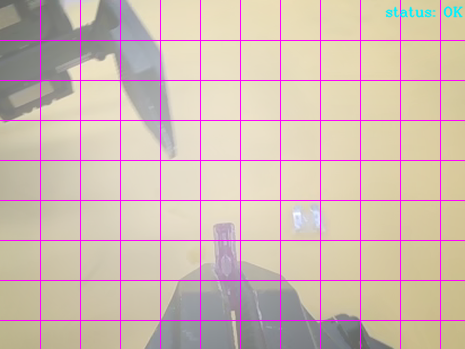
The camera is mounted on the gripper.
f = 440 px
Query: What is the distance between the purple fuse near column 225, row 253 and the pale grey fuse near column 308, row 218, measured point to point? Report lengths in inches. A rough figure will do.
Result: Between the purple fuse near column 225, row 253 and the pale grey fuse near column 308, row 218, the distance is 7 in.
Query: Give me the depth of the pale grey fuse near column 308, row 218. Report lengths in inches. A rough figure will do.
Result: The distance from the camera to the pale grey fuse near column 308, row 218 is 10 in.
